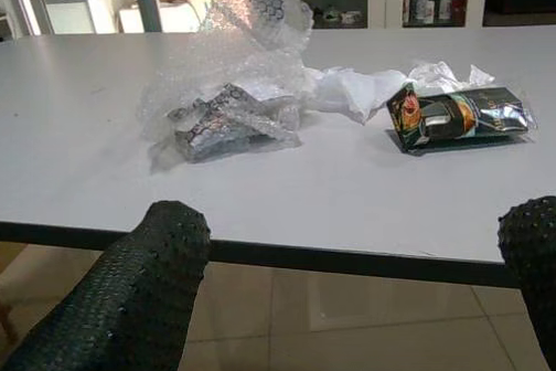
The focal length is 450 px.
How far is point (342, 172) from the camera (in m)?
0.29
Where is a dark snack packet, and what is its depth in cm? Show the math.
Pixel: (459, 116)
Endpoints: (391, 120), (520, 101)
Size in pixels = √((520 - 391)² + (120 - 101)²) = 130 px
Real size ≈ 9.4 cm
Distance from the camera = focal length · real size / size in pixels = 450 · 9.4 / 130 = 32.5 cm
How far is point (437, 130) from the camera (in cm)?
30.8
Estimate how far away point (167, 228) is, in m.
0.08
